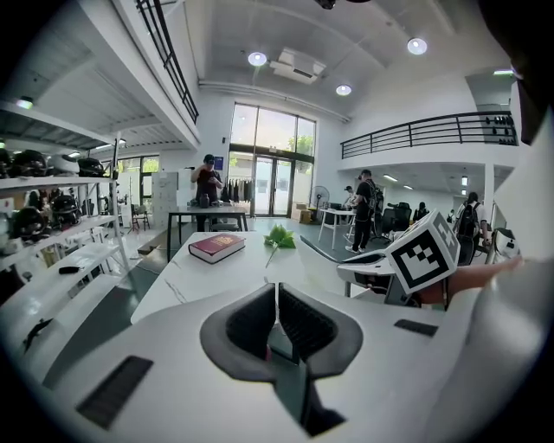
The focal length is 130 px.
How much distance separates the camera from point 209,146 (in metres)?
3.858

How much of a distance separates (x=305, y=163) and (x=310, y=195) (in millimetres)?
1403

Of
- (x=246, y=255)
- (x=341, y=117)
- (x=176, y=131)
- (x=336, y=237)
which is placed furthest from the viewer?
(x=341, y=117)

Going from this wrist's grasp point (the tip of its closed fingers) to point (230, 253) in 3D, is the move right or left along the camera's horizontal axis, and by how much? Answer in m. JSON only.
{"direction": "left", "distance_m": 0.211}

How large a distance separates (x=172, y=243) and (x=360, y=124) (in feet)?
24.120

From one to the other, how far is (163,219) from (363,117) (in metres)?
8.357

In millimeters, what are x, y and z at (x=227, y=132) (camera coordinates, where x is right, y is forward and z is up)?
(-1685, 3962, 2938)

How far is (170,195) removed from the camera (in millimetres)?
3514

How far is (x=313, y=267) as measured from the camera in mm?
511

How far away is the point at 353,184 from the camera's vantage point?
225.61 inches

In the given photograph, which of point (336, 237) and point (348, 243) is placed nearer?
point (348, 243)

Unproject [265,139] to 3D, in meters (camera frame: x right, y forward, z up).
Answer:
(-0.400, 4.621, 2.983)

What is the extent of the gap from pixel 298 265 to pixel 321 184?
5359 mm

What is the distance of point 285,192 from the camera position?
5.370 m

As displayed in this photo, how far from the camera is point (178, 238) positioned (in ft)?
8.574

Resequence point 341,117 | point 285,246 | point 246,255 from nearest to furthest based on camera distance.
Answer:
point 246,255
point 285,246
point 341,117

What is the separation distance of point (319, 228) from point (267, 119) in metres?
4.596

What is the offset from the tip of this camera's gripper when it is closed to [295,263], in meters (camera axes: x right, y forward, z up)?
(0.077, 0.430, -0.145)

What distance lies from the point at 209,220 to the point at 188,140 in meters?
2.578

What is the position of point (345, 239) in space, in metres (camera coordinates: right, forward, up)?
(1.912, 3.311, -0.607)

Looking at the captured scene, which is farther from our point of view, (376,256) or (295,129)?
(295,129)

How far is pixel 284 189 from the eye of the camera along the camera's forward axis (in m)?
5.323

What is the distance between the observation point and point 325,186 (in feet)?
17.576

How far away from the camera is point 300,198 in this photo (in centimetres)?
557.8

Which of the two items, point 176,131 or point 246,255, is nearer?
point 246,255

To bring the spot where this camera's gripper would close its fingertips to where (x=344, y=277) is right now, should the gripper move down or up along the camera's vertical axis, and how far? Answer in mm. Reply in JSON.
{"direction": "down", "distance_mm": 61}

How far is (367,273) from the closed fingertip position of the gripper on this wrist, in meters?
0.156
